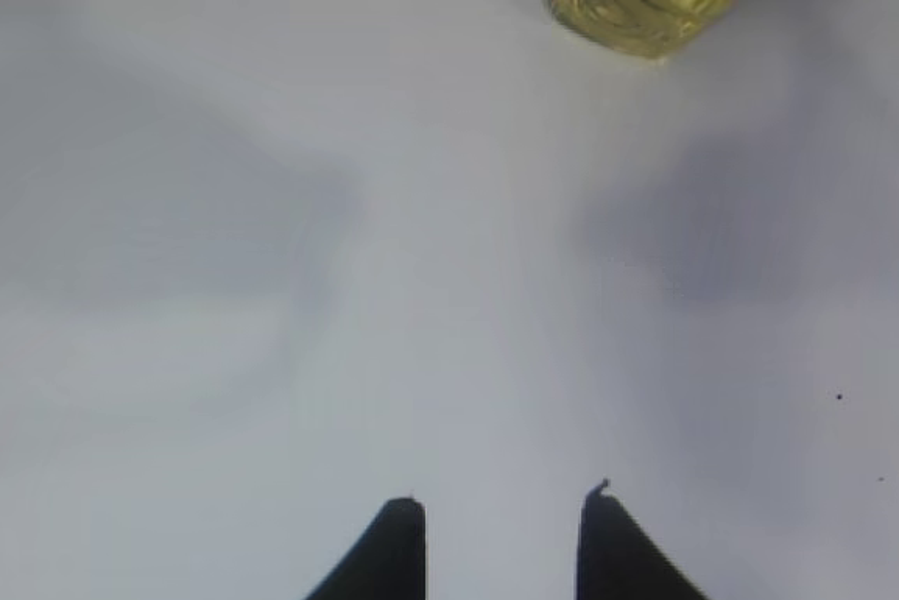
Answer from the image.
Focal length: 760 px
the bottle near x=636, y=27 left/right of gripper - right
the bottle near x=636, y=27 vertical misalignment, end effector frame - 8 centimetres up
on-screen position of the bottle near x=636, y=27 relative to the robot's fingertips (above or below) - above
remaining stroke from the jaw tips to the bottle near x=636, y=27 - 20 centimetres
